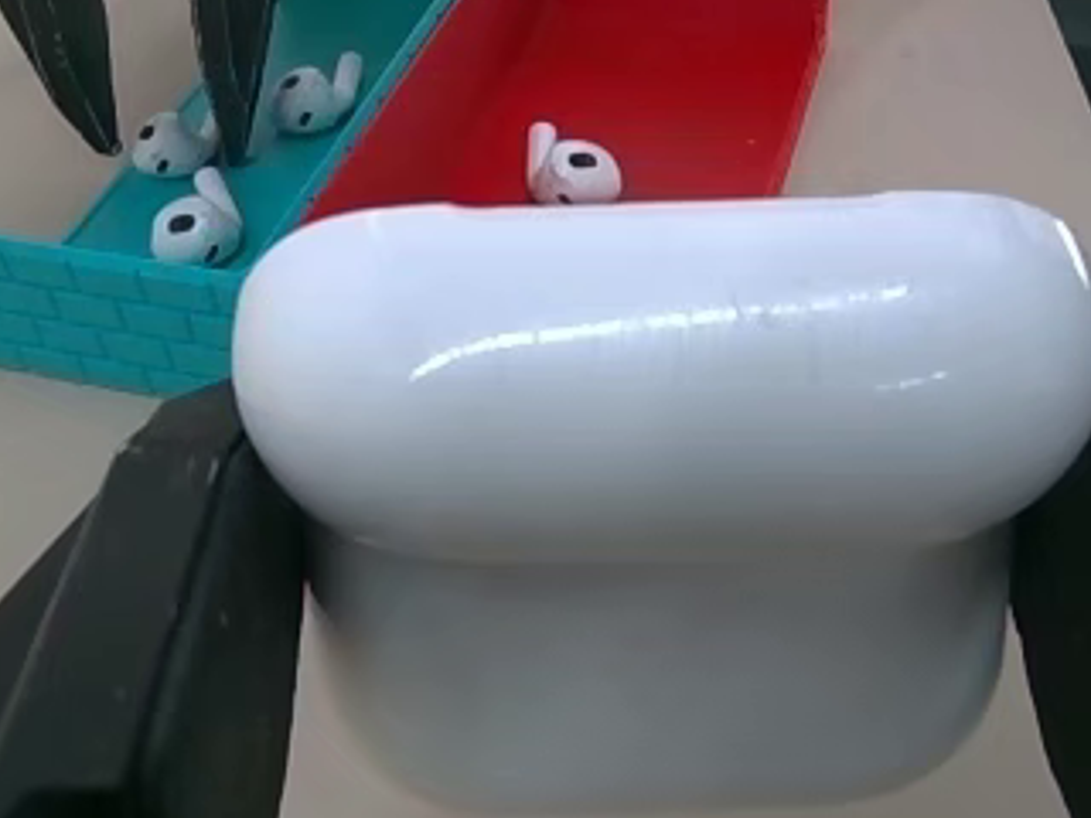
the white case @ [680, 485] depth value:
7.5 cm
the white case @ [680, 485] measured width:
4.3 cm
